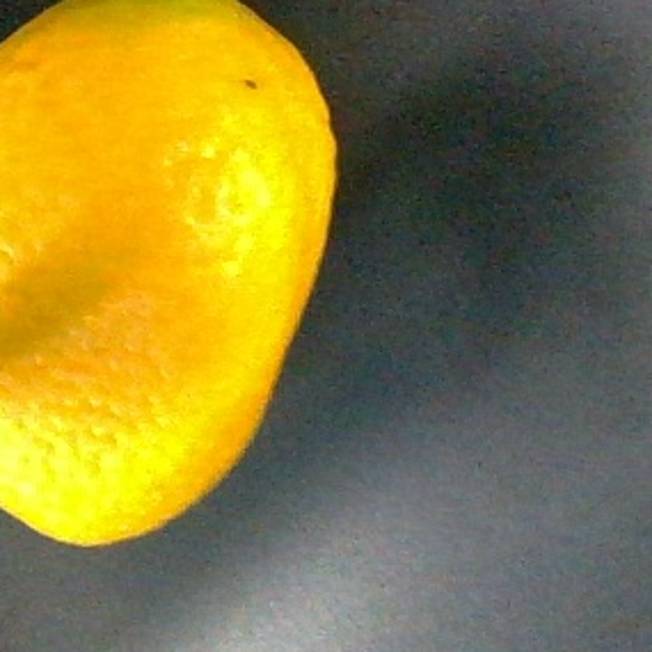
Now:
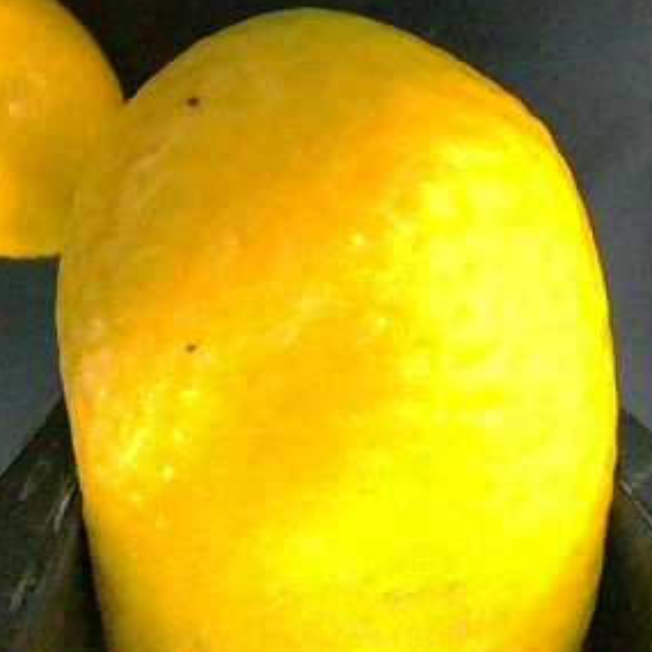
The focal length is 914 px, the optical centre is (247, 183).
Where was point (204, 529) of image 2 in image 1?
moved
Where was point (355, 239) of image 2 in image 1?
moved
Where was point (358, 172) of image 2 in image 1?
moved
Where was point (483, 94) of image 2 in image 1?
moved
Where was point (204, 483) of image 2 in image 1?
moved
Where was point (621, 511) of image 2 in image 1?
on the gripper
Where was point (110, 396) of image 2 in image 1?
moved
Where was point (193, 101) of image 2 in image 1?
moved
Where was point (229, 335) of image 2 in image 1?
moved
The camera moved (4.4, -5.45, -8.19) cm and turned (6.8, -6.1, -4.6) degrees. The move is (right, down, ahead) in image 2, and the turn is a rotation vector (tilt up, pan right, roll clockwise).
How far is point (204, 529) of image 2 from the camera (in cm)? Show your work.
Same point in image 1: it moved, so can't triangulate
Estimated depth: about 6.9 cm
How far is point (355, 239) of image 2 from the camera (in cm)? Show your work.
Same point in image 1: it moved, so can't triangulate
Estimated depth: about 7.0 cm
